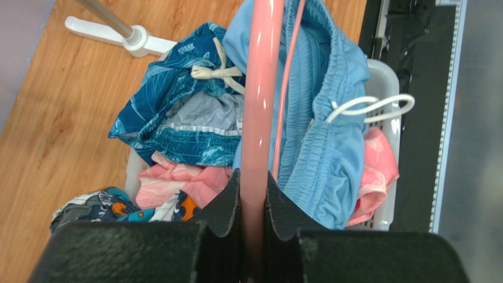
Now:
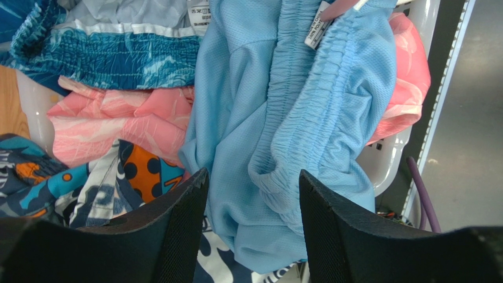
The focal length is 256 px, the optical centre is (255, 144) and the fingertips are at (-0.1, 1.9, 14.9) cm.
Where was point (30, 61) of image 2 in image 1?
[144, 142]
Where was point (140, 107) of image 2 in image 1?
[195, 177]
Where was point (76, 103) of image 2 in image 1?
[157, 171]
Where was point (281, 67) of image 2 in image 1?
[287, 157]
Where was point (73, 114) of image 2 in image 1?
[153, 177]
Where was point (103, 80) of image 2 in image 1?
[177, 157]
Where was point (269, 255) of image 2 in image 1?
out of view
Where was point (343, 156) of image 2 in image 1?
[328, 219]
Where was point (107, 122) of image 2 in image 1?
[174, 182]
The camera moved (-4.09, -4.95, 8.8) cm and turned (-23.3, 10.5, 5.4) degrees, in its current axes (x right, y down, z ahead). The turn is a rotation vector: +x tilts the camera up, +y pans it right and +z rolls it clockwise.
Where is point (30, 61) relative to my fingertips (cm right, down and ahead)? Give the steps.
In image 1: (144, 142)
Lens distortion: small, but the shift is too small to rely on once the turn is undone
Depth ≈ 18.6 cm
Right of the camera ≈ -16.6 cm
Down from the camera ≈ -6.1 cm
Offset = (right, down, depth) - fingertips = (-16.6, -6.1, 18.6) - (-0.1, 1.9, 14.9) = (-16.5, -8.0, 3.7) cm
Would closing now pinch that exact spot? no
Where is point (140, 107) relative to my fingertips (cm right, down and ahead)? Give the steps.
In image 1: (195, 177)
Lens distortion: small
Without the rotation = (195, 177) rotated by (23.3, -10.5, -5.4) degrees = (138, 78)
Parallax in y = 78 - 107 = -29 px
Pixels from centre = 78 - 144 = -66 px
Depth = (focal length × move down - pixels from centre × move ahead) / parallax = (256 × (-4.95) - (-66) × 8.8) / (-29) = (-1267.2 - (-580.8)) / (-29) = -686.4 / (-29) = 23.7 cm
Right of the camera = (x - centre x) × depth / focal length = (140 - 255) × 23.7 / 256 = -10.6 cm
Down from the camera = (y - centre y) × depth / focal length = (107 - 144) × 23.7 / 256 = -3.4 cm
Offset = (right, down, depth) - fingertips = (-10.6, -3.4, 23.7) - (-0.1, 1.9, 14.9) = (-10.5, -5.3, 8.8) cm
Would closing now pinch that exact spot? no
